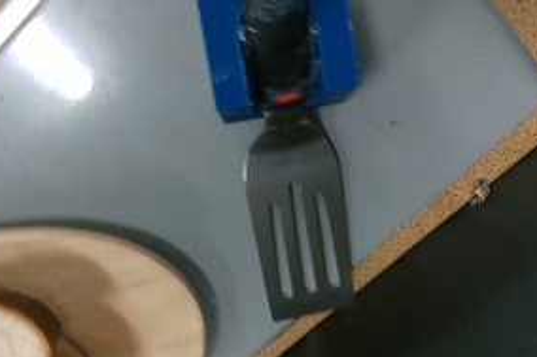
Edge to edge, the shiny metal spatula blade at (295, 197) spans 0.042 m.
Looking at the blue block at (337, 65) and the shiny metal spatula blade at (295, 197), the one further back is the shiny metal spatula blade.
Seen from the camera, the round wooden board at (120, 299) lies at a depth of 0.248 m.
